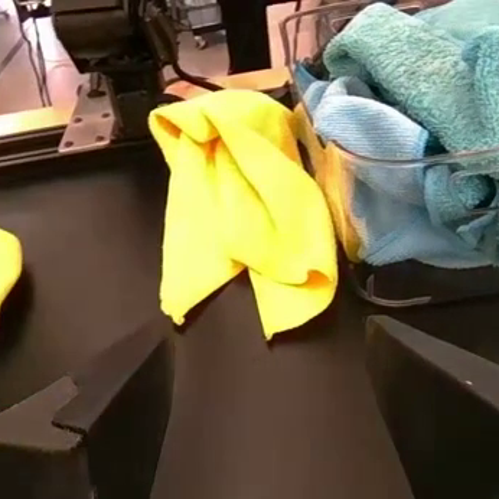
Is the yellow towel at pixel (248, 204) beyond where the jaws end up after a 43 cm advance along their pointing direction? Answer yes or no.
no

